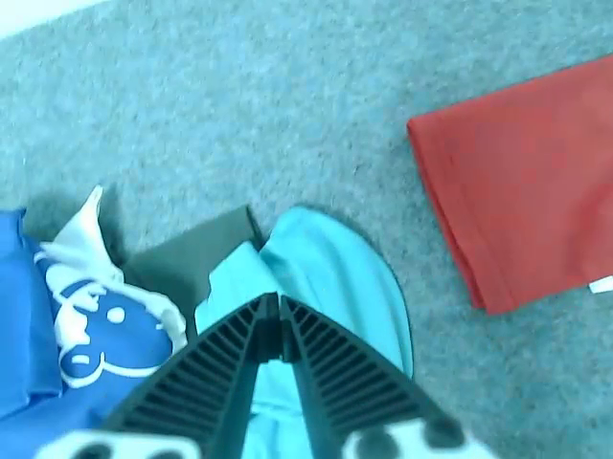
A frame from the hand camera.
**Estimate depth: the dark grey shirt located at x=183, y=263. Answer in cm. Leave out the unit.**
31

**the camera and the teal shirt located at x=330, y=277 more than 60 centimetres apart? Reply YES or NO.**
NO

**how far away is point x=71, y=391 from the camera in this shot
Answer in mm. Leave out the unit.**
238

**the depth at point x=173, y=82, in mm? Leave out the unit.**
333

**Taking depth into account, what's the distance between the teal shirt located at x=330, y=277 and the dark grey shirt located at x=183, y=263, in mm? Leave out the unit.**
105

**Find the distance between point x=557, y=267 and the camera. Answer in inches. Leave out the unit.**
11

